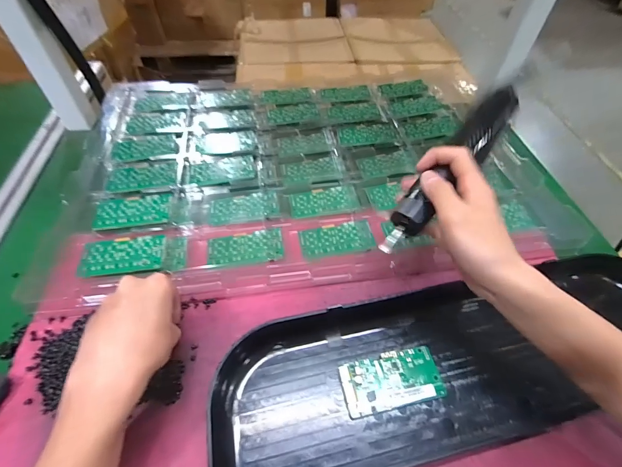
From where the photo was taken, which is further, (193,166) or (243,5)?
(243,5)

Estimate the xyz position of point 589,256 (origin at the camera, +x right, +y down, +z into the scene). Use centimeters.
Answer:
(31.5, 2.6, 37.1)

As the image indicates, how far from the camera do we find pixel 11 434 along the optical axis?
0.943 feet

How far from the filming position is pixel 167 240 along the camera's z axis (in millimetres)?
398

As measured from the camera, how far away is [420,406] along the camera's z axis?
307 mm

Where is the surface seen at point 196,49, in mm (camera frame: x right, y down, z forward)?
(-759, -1221, 2180)

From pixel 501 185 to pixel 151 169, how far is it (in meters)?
0.51

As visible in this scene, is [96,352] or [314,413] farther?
[314,413]

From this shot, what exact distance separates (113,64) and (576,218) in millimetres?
1687

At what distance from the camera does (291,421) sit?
0.30m

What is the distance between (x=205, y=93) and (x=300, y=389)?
0.54 m

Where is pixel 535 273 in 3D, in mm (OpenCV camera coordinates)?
(172, 31, 252)

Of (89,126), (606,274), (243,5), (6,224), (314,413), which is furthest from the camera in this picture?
(243,5)

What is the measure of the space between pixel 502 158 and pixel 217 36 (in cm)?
218.1

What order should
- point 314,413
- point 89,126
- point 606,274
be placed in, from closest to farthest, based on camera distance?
point 314,413
point 606,274
point 89,126

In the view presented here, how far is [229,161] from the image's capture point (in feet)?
1.64

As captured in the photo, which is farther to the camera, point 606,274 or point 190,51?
point 190,51

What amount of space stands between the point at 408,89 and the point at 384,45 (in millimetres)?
1325

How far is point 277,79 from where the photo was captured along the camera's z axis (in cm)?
146.1

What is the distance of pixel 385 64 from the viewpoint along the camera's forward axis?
62.22 inches

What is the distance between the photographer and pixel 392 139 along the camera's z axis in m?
0.54

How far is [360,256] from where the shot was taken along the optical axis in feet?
1.32

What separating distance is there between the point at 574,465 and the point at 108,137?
2.299ft
